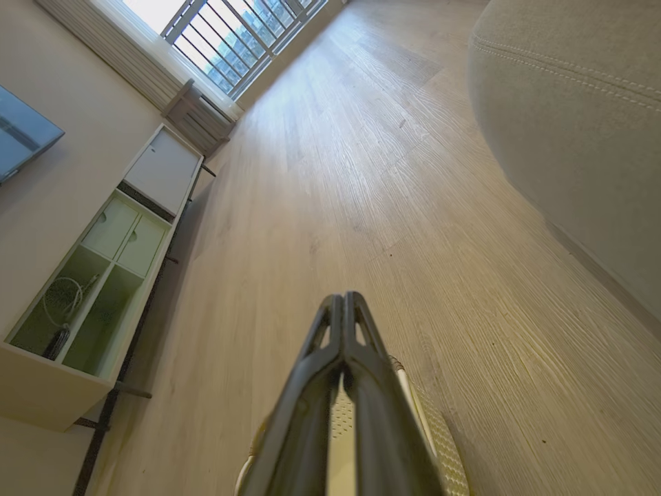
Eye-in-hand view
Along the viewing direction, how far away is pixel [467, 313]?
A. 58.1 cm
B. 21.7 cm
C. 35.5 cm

A

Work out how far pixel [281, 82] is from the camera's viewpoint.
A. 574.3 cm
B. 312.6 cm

B

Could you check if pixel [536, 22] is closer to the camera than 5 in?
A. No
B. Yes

A

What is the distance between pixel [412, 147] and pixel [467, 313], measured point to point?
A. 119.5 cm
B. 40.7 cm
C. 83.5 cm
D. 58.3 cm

D

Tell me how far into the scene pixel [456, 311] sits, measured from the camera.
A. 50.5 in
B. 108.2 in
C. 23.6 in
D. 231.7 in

C

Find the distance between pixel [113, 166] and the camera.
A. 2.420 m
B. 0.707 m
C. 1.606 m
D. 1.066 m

A

